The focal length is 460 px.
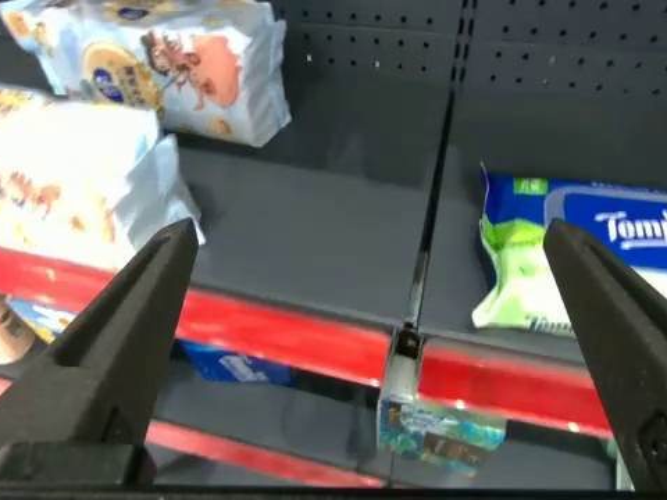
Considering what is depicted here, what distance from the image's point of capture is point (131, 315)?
89 millimetres

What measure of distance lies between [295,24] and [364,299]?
0.32m

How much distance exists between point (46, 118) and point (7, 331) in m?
0.61

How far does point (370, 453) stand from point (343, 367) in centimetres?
39.4

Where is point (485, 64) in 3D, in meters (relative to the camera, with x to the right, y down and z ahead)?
(0.151, -0.185, 0.457)

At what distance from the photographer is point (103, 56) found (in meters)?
0.39

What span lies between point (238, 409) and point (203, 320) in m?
0.41

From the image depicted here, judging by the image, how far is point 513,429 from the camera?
659mm

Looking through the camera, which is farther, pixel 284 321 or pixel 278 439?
pixel 278 439

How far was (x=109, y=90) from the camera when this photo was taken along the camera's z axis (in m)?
0.41

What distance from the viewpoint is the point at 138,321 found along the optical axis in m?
0.09

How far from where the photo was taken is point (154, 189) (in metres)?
0.29

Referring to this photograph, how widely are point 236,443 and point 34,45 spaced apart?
545mm

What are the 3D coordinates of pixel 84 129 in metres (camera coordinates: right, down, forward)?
(-0.149, -0.072, 0.274)

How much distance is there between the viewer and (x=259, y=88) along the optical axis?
0.39m

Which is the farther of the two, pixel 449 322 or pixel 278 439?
pixel 278 439

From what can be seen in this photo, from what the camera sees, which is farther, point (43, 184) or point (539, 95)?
point (539, 95)

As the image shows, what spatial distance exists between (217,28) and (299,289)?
21.3 centimetres

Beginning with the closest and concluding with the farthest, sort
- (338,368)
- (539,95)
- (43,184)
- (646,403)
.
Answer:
(646,403) < (43,184) < (338,368) < (539,95)

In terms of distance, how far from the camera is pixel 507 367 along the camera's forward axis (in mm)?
286

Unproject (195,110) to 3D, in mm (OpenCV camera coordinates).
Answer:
(-122, -123, 404)

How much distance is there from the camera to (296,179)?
15.67 inches

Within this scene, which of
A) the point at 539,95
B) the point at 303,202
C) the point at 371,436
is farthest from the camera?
the point at 371,436
